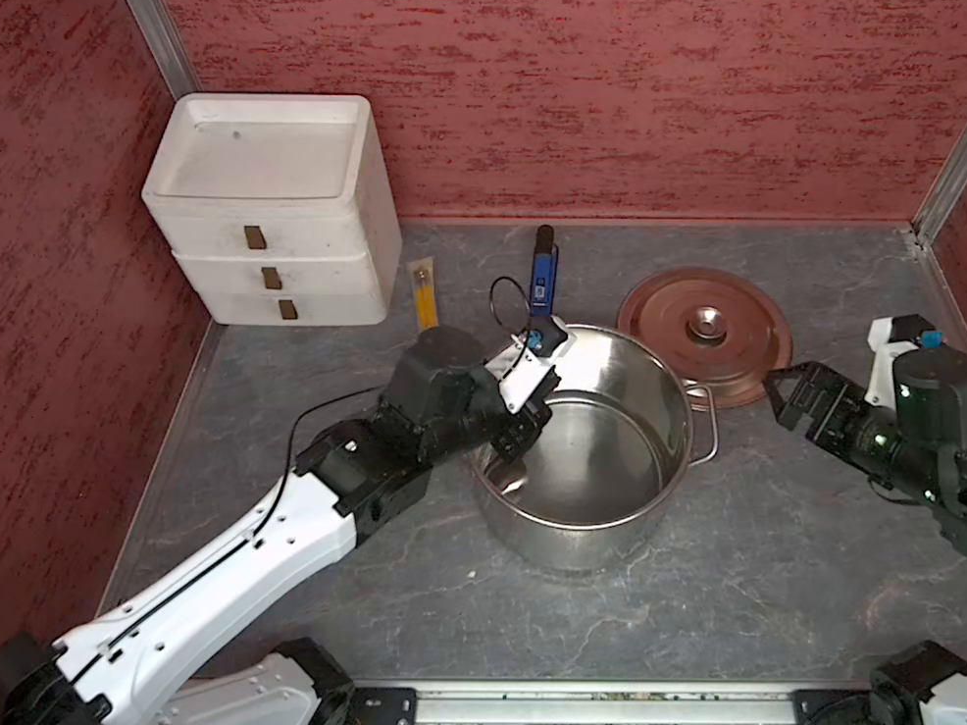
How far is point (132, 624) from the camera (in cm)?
43.1
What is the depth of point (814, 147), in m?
1.149
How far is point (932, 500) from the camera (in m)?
0.540
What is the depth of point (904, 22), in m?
0.981
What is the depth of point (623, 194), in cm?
123.0
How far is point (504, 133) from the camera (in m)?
1.131
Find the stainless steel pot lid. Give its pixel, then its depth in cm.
(724, 330), 106.9 cm
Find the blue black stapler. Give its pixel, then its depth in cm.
(546, 252), 113.6 cm
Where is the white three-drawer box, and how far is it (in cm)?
(273, 208), 91.4 cm
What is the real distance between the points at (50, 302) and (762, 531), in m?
0.878
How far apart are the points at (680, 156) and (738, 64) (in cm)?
18.3
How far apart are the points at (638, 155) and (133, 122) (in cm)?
73.0
